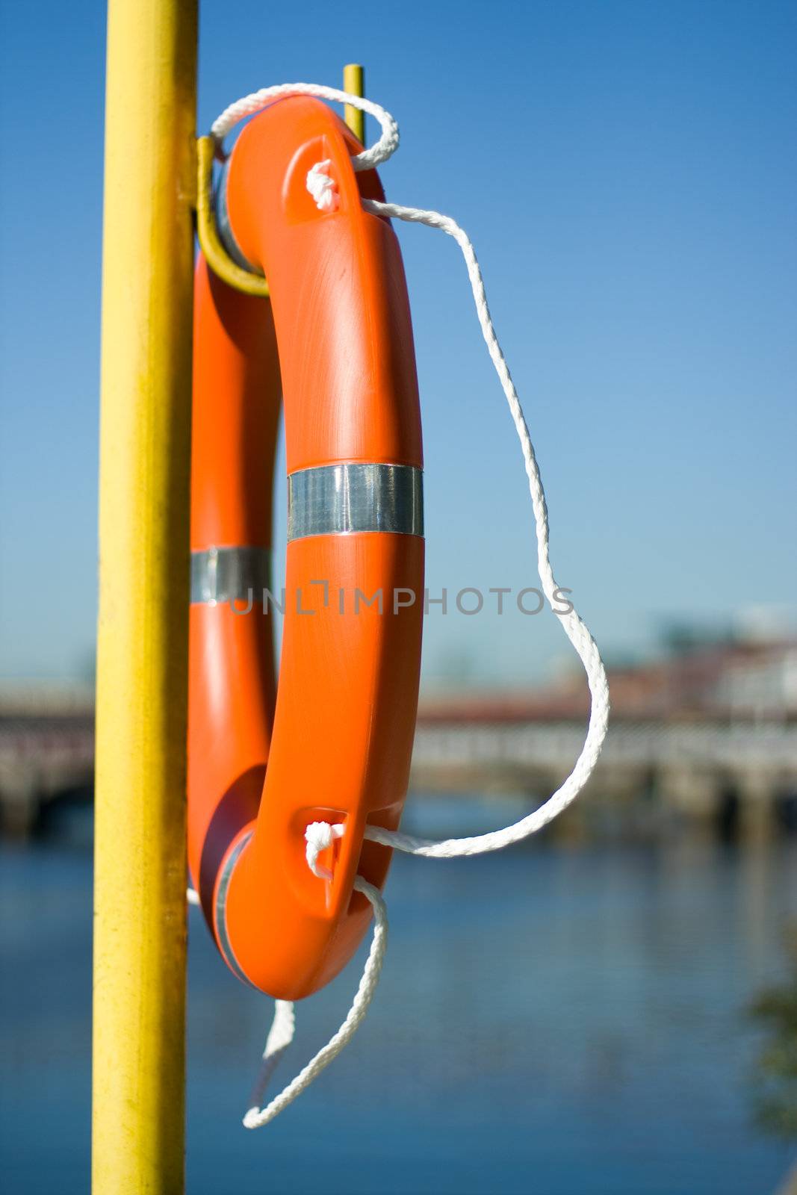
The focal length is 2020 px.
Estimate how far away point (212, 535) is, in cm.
179.1
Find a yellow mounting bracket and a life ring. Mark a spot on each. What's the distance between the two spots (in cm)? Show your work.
Yellow mounting bracket: pixel (208, 212), depth ≈ 164.9 cm
Life ring: pixel (324, 569), depth ≈ 151.9 cm
Difference in the image plane ≈ 31.0 cm
Depth difference = 164.9 - 151.9 = 13.0 cm
Distance = √(difference in the image plane² + depth difference²) = √(31.0² + 13.0²) = 33.6 cm
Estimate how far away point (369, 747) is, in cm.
149.1
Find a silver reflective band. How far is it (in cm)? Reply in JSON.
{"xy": [223, 908], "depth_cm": 163.1}
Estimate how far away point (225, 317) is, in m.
1.748
